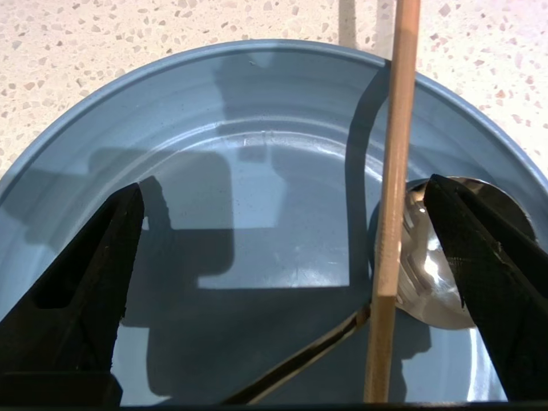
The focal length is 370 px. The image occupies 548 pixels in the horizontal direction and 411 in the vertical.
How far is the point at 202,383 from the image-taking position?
0.13 metres

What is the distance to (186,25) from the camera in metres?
0.14

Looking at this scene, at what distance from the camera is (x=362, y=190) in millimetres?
136

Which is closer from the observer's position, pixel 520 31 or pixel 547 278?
pixel 547 278

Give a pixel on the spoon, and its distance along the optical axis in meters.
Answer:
(420,274), 0.123 meters

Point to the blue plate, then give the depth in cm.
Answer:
[75,154], 11.6 cm

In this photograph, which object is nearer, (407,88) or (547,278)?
(547,278)

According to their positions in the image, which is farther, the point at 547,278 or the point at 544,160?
the point at 544,160

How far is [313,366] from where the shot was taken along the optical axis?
0.432 ft

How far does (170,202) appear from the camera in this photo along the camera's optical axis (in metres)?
0.13

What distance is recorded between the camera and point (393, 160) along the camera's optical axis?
11.6cm

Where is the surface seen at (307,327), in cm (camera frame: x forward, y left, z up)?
(13.2, -1.2, -4.4)

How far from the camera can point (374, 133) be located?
135 mm

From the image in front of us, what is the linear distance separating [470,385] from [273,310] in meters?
0.07

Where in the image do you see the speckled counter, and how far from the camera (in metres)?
(0, 51), 0.141 metres

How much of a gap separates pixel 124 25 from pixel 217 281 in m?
0.11

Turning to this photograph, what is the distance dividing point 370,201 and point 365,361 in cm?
5.7

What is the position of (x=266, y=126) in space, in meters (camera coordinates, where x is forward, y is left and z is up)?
(0.134, 0.003, 0.028)

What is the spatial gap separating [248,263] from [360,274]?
0.04 metres

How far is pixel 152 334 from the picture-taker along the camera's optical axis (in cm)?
12.9
